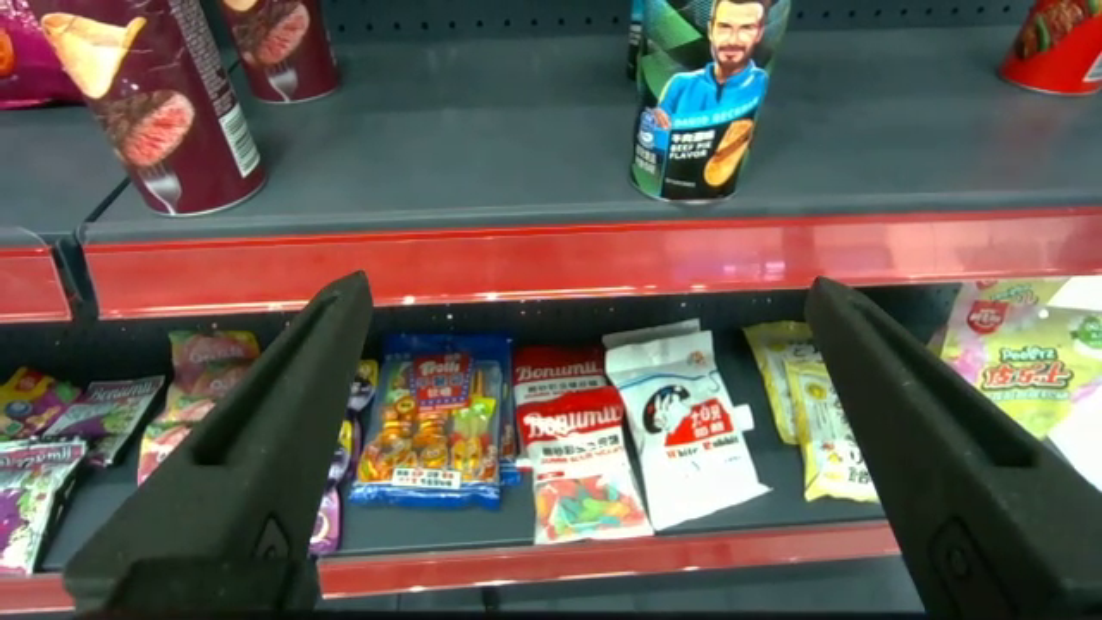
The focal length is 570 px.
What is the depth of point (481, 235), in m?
0.295
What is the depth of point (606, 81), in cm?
44.0
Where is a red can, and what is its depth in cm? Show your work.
Location: (278, 26)
Opposite edges: (241, 56), (326, 33)
Size in pixels = sqrt((326 - 241)^2 + (56 - 33)^2) = 88 px
Actual size: about 6.0 cm
Distance = focal length * actual size / size in pixels = 570 * 6.0 / 88 = 38.9 cm
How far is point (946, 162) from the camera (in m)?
0.348
